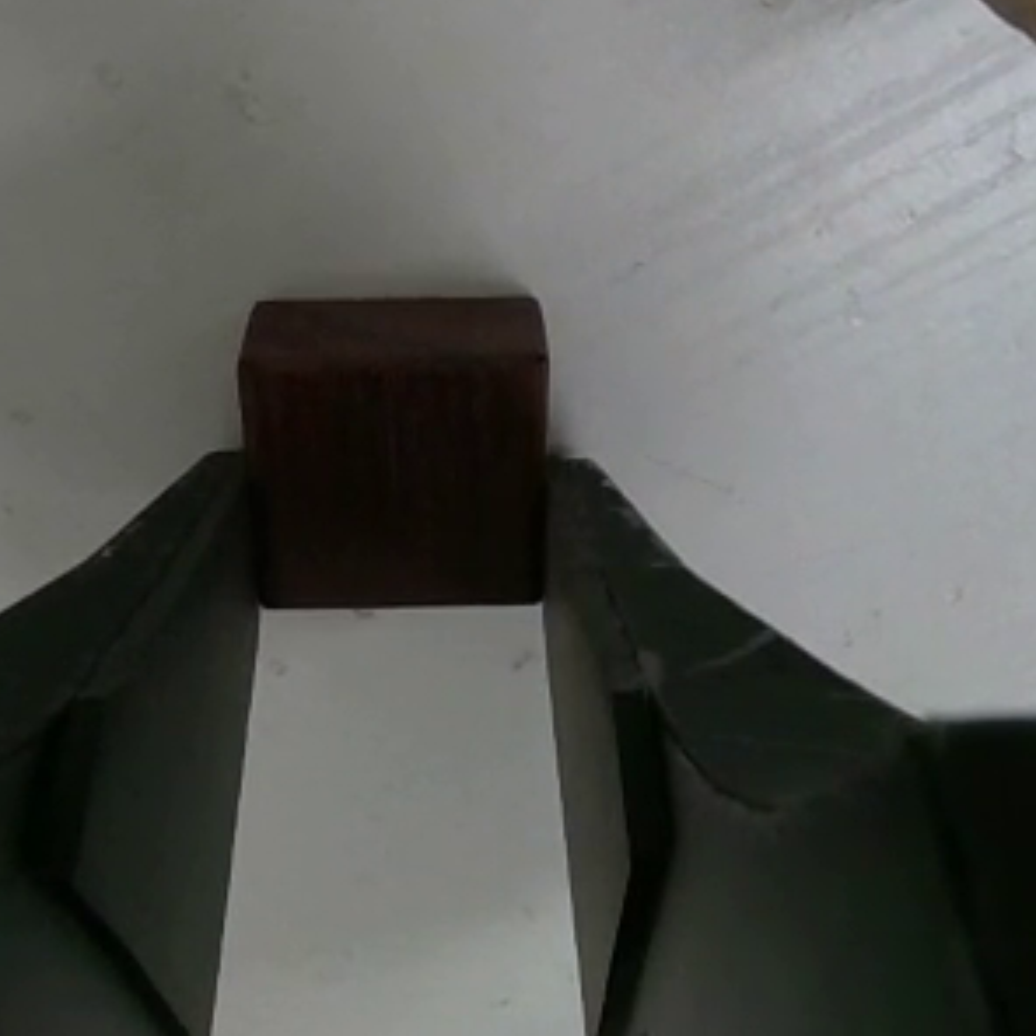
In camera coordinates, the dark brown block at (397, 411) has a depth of 133 millimetres.
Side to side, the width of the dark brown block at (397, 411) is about 29 millimetres.
